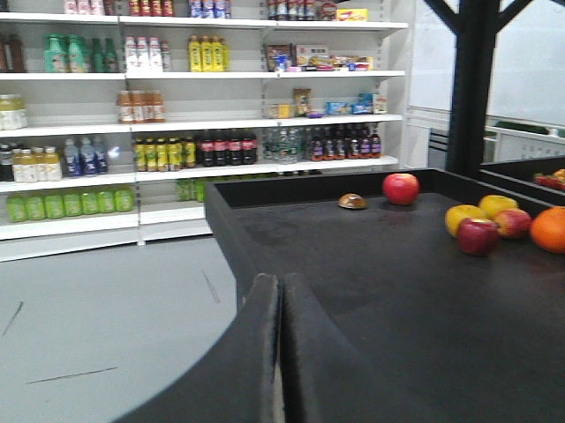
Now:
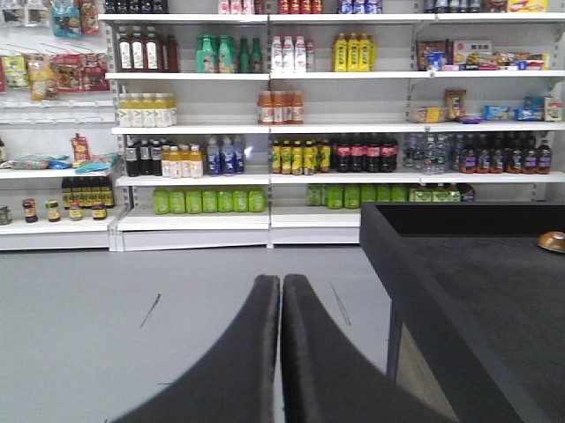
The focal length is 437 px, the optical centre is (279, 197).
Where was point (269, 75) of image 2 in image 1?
[125, 75]
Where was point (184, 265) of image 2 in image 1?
[48, 271]
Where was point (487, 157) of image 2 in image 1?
[331, 146]
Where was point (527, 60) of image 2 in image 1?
[355, 62]
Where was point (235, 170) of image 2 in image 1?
[97, 170]
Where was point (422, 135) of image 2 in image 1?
[277, 129]
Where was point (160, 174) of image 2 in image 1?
[12, 179]
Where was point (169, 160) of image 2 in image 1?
[22, 164]
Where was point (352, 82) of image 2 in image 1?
[209, 82]
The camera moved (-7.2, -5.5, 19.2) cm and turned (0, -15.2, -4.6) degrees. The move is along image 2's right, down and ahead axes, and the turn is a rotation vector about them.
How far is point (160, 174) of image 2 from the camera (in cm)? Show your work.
Same point in image 1: (12, 179)
Lens distortion: small
Without the rotation = (12, 179) rotated by (0, 15.2, 4.6) degrees = (154, 166)
Disparity in y = 166 - 174 = -8 px, too small to triangulate
Depth by eye ≈ 266.6 cm
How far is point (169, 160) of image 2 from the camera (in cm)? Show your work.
Same point in image 1: (22, 164)
Lens distortion: small
Without the rotation = (22, 164) rotated by (0, 15.2, 4.6) degrees = (163, 154)
Disparity in x = 163 - 169 = -6 px, too small to triangulate
Depth by eye ≈ 255.5 cm
